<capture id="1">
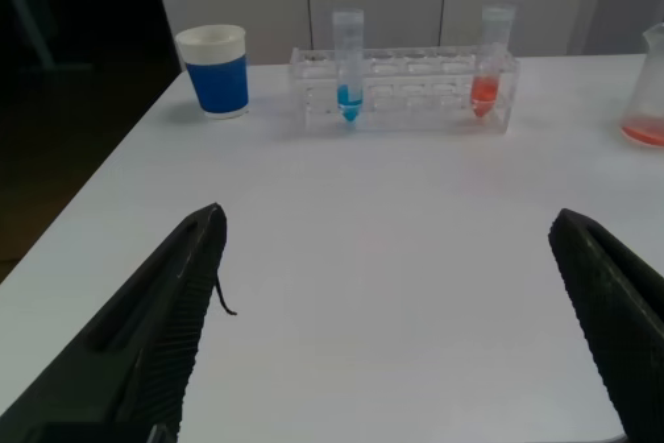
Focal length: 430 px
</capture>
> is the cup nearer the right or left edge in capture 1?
left
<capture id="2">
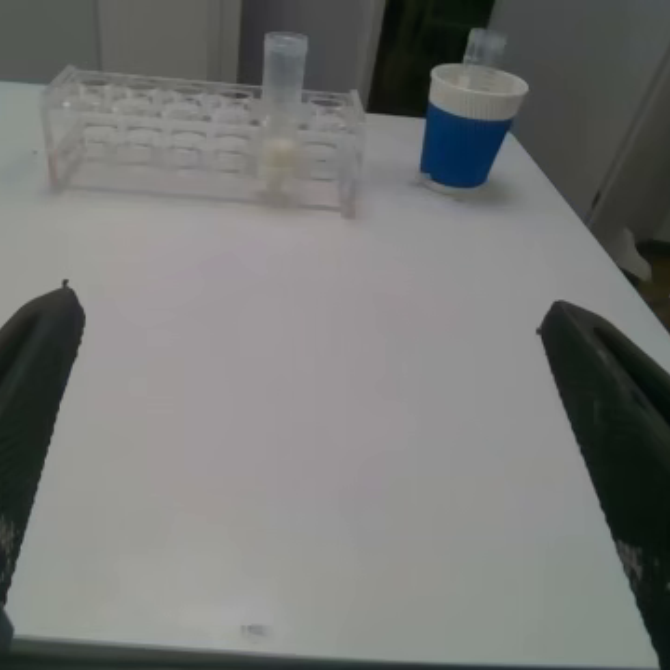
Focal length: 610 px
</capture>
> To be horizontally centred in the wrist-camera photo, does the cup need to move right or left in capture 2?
left
